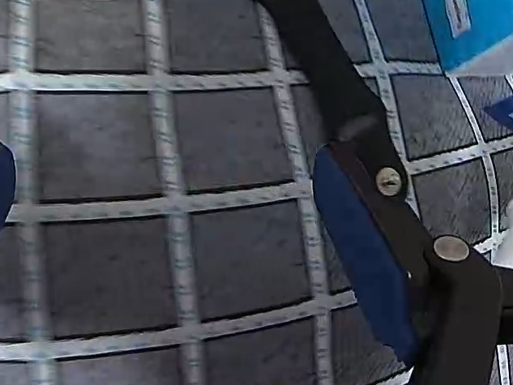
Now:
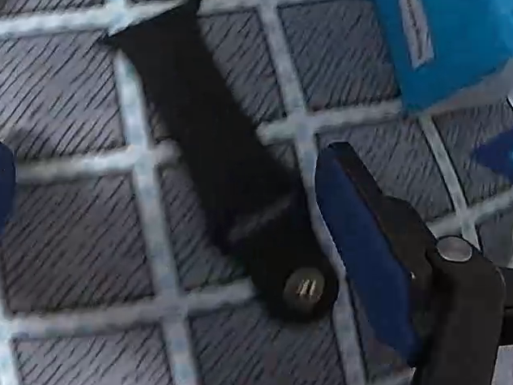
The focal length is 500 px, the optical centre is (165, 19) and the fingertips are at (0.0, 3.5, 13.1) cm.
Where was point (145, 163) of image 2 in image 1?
[282, 82]
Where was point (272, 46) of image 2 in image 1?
[360, 14]
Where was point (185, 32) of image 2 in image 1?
out of view
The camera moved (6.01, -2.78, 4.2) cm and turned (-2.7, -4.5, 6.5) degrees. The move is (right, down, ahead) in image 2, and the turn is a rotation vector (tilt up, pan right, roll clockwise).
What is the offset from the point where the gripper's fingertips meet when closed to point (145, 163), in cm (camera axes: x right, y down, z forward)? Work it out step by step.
Match in image 1: (282, 82)
Lens distortion: small
Without the rotation = (282, 82) rotated by (2.7, 4.5, -6.5) degrees = (329, 43)
Parallax in x = 329 - 145 = 184 px
Pixels from centre = 329 - 165 = 164 px
Depth = (focal length * move right - pixels from centre * move ahead) / parallax = (500 * 6.01 - 164 * 4.2) / 184 = (3005 - 688.8) / 184 = 2316.2 / 184 = 12.6 cm
Right of the camera ≈ -0.5 cm
Down from the camera ≈ 3.8 cm
From the fingertips = (right, down, depth) - fingertips = (-0.5, 3.8, 12.6) - (0.0, 3.5, 13.1) = (-0.5, 0.3, -0.5) cm
Would the fingertips close on that exact spot? yes
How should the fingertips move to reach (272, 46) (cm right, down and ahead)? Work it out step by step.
Match in image 1: (360, 14)
Lens distortion: too large to triangulate
Depth ≈ 13.8 cm
Right of the camera = (x - centre x) * depth / focal length = (272 - 165) * 13.8 / 500 = 3.0 cm
Down from the camera = (y - centre y) * depth / focal length = (46 - 19) * 13.8 / 500 = 0.7 cm
From the fingertips = (right, down, depth) - fingertips = (3.0, 0.7, 13.8) - (0.0, 3.5, 13.1) = (3.0, -2.8, 0.7) cm
Would the fingertips close on that exact spot? no
